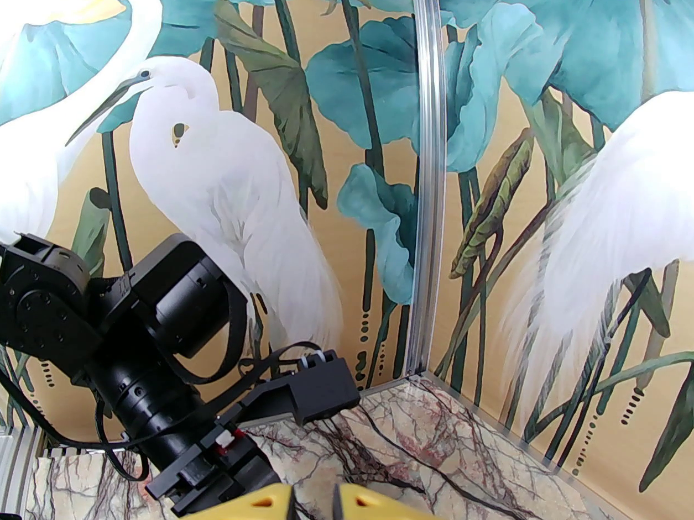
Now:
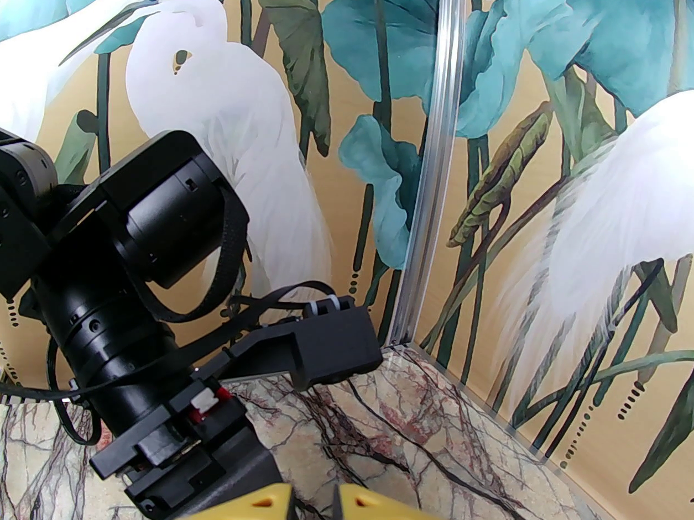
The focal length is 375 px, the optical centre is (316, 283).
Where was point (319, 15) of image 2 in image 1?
[303, 72]
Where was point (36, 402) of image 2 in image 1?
[77, 454]
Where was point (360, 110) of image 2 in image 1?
[352, 160]
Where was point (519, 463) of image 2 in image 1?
[531, 475]
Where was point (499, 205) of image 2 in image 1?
[492, 235]
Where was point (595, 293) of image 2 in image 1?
[588, 309]
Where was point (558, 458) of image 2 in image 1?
[569, 467]
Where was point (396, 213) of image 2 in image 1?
[398, 252]
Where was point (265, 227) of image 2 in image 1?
[276, 281]
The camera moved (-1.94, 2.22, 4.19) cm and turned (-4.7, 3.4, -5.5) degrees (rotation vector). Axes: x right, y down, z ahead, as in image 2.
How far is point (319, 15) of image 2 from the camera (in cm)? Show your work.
Same point in image 1: (303, 72)
Lens distortion: too large to triangulate
Depth by eye ≈ 41.5 cm
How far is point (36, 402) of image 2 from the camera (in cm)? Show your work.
Same point in image 1: (77, 454)
Lens distortion: too large to triangulate
Depth by eye ≈ 37.9 cm
